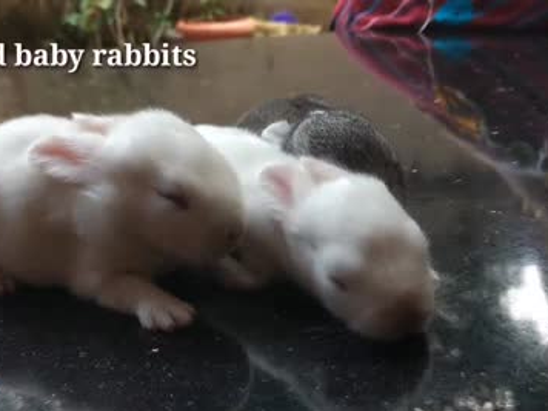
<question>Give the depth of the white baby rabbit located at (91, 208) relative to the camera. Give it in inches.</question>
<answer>About 17.2 inches from the camera.</answer>
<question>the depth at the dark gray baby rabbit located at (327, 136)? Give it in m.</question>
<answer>I'd say 0.477 metres.</answer>
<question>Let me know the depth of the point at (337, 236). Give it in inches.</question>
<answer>Its depth is about 16.2 inches.</answer>
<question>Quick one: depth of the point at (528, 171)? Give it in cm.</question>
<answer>The depth is 58.1 centimetres.</answer>
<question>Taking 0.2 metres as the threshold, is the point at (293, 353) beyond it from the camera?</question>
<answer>Yes</answer>
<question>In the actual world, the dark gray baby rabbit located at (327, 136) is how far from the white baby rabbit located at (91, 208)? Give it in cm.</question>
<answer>approx 10.4 centimetres</answer>
